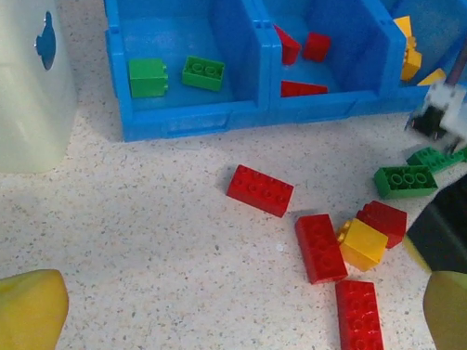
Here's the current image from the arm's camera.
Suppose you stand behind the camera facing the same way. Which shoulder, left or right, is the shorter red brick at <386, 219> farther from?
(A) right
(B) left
(B) left

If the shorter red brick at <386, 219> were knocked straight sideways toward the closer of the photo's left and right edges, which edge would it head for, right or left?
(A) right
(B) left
(A) right

